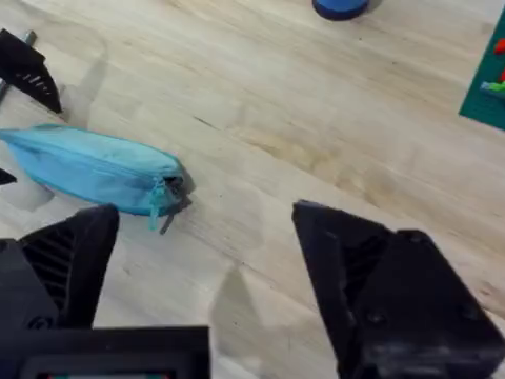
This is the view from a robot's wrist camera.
Input: Is the light blue bag small enough across to fit a 6 cm opening? Answer in JSON.
Output: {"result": false}
Input: Next: overall length of the light blue bag. Measure in centimetres. Answer in JSON.
Output: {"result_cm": 22.3}
Input: Please tell me the depth of the light blue bag as seen from the camera. Measure in centimetres. Answer in JSON.
Output: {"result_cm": 41.1}
